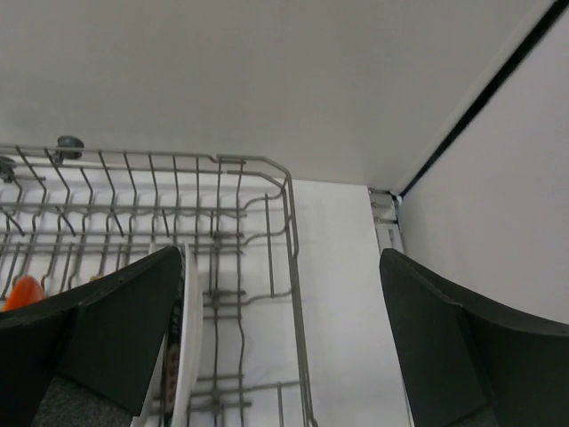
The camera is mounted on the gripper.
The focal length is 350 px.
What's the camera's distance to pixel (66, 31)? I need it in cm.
34.4 centimeters

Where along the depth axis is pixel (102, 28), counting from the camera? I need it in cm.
34.3 centimeters

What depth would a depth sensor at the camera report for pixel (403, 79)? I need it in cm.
41.6 centimeters

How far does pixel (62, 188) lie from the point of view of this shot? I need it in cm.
48.1 centimeters

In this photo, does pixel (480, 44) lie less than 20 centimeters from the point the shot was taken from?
no

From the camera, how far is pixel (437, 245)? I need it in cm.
51.0 centimeters

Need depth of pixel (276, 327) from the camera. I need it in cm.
45.0 centimeters

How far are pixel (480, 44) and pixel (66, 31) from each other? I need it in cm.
43.5 centimeters

